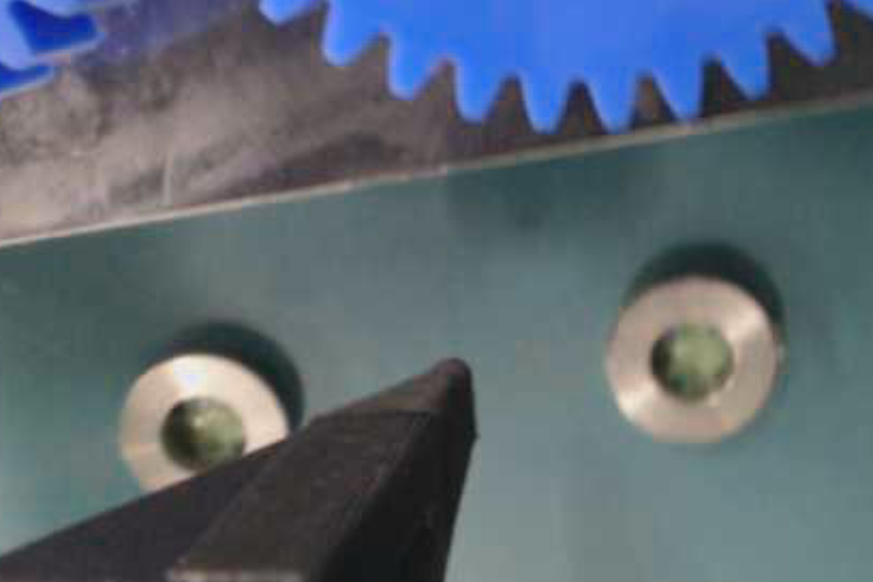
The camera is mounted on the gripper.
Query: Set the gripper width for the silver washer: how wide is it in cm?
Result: Approximately 2.5 cm.
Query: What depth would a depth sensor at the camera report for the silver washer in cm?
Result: Approximately 20.5 cm.
